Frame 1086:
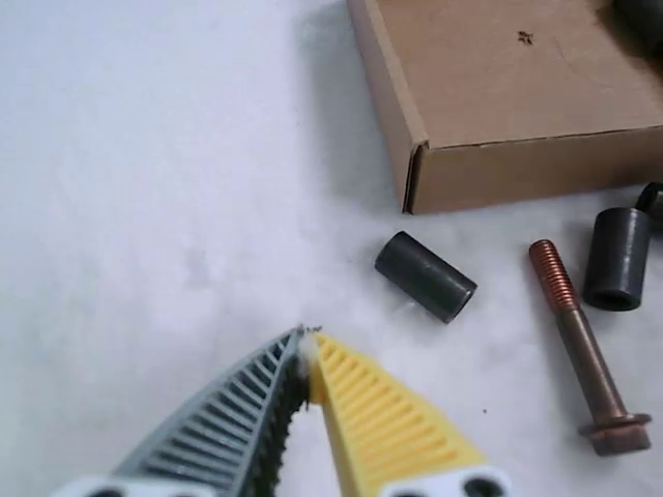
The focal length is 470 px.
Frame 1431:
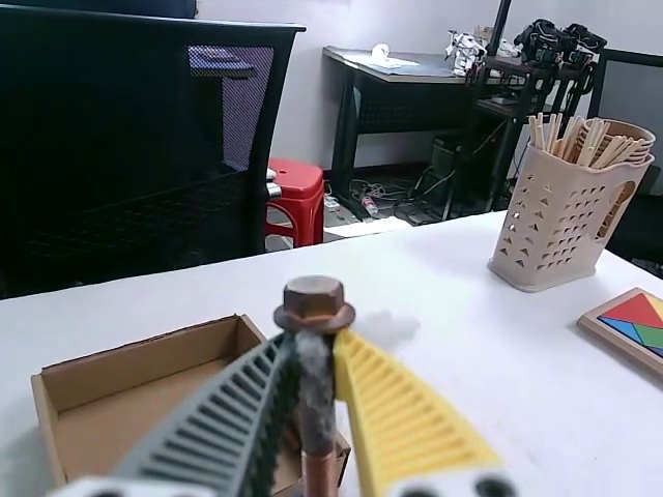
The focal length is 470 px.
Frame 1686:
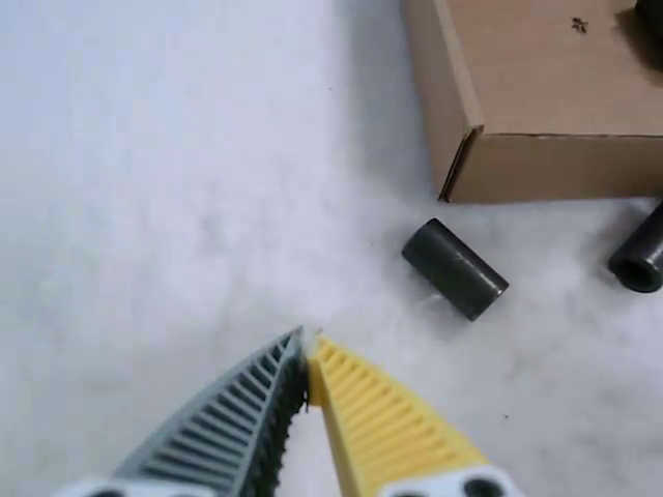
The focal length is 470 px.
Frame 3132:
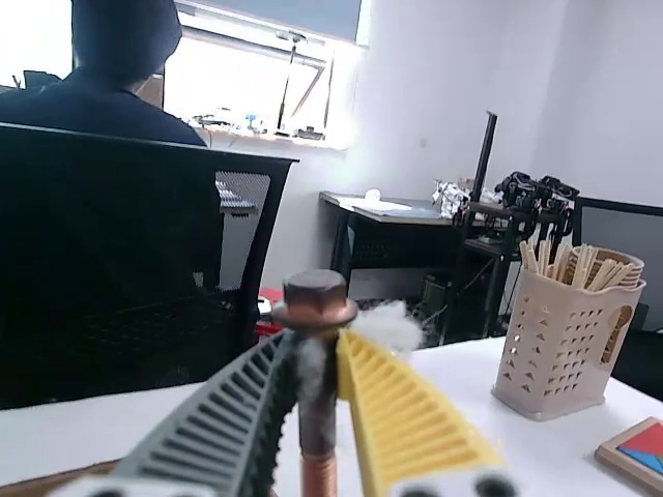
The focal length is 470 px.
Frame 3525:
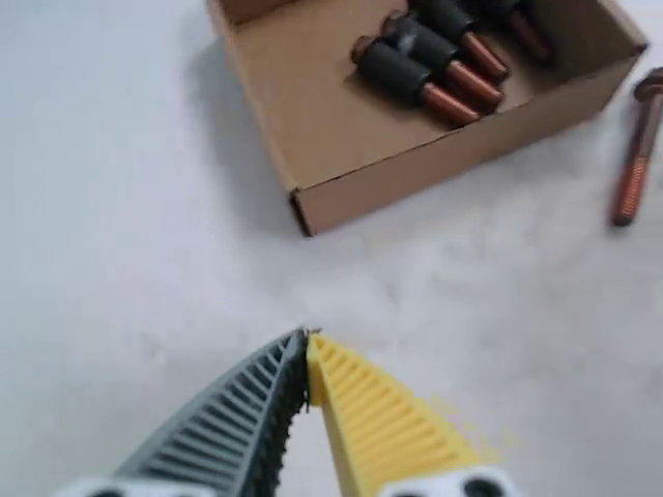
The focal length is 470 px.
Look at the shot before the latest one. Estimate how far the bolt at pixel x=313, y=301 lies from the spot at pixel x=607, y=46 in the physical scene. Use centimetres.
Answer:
260.0 cm
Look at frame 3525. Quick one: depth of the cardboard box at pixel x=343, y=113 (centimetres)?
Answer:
24.6 cm
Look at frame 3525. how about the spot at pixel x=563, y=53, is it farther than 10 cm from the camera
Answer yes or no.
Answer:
Yes
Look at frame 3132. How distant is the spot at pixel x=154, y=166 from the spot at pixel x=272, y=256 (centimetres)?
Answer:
153.4 cm
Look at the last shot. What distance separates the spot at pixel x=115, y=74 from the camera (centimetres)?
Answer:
29.3 cm
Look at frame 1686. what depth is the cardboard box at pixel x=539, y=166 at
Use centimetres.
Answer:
16.8 cm
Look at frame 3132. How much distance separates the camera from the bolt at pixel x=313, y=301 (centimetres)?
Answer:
11.1 cm
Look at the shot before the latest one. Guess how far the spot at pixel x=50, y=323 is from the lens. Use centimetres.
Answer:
70.8 cm
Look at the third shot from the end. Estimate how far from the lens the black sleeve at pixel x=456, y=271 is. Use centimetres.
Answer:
16.3 cm
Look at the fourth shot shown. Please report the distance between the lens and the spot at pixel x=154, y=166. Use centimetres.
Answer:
66.8 cm
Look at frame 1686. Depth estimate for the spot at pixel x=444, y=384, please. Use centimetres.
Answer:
16.1 cm
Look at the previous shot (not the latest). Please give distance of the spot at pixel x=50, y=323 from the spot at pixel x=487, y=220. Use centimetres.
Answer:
170.8 cm
